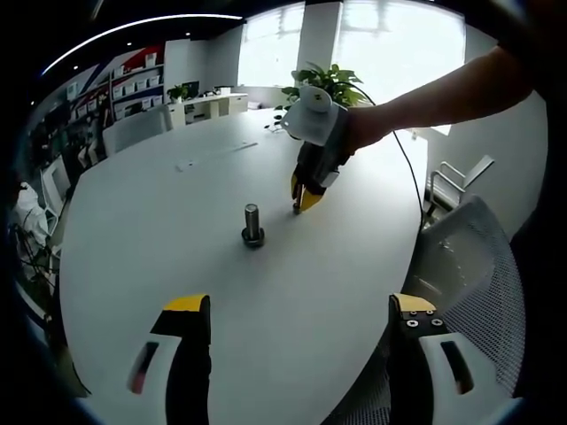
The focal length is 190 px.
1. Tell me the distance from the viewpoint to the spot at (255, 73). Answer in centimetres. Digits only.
266.2
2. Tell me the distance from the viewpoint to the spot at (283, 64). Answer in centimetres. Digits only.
229.9
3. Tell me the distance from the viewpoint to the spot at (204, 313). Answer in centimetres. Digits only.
8.5
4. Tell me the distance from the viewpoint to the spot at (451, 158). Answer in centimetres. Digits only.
154.1
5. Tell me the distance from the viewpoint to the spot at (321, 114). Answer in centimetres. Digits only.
20.1
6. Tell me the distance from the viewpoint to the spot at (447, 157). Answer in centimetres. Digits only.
156.4
